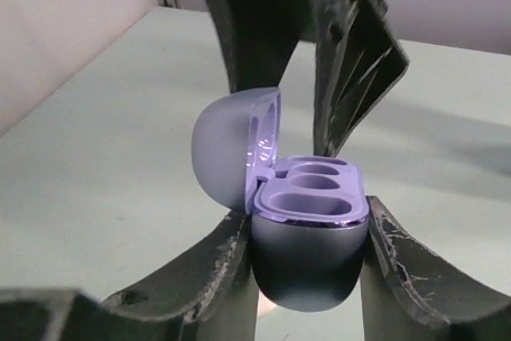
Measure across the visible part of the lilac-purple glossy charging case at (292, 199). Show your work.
Actual span ≈ 5.6 cm
Edge pixels: (231, 94), (348, 294)
Apparent span = √((348 - 231)² + (294 - 94)²) = 232 px
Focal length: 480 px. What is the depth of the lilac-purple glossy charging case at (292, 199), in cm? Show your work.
Distance from the camera = focal length · actual span / apparent span = 480 · 5.6 / 232 = 11.6 cm
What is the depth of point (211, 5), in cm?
27.8
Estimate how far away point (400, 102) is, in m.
0.692
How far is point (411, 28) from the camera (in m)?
0.864
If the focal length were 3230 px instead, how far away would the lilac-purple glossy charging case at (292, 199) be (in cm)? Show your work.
Distance from the camera = focal length · actual span / apparent span = 3230 · 5.6 / 232 = 78.0 cm
